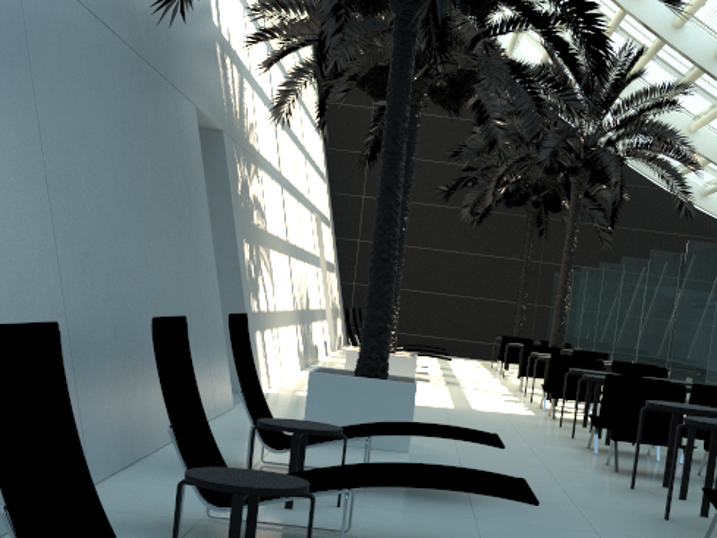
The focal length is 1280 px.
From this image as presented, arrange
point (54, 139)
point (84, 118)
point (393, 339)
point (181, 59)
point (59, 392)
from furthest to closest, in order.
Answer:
1. point (393, 339)
2. point (181, 59)
3. point (84, 118)
4. point (54, 139)
5. point (59, 392)

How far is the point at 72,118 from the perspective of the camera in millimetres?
8938

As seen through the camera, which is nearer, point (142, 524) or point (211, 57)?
point (142, 524)

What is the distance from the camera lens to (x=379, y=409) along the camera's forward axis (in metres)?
11.7

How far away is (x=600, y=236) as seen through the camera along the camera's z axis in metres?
33.2

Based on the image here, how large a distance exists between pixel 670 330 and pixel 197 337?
9.92 metres

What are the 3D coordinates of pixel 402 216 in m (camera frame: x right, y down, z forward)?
(0.62, -0.71, 18.16)

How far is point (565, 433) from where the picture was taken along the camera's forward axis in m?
15.7

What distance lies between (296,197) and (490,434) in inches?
651

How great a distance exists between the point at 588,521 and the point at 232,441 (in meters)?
3.63

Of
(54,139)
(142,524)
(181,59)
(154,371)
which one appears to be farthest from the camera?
(181,59)

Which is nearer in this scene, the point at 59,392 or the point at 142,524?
the point at 59,392

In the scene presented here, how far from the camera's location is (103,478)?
8.35 meters

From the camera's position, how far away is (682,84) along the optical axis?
2479cm

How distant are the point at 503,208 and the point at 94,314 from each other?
2884cm

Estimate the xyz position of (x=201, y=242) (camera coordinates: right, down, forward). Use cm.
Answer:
(-161, -25, 1357)

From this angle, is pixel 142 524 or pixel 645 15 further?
pixel 645 15

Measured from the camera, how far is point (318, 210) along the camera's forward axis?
3180cm

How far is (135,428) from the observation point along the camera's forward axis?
945cm

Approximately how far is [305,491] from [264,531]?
1626 mm

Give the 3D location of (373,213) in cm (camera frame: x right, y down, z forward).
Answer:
(44, -153, 3706)

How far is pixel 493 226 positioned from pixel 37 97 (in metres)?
29.3

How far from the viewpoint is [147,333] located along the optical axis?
10322mm
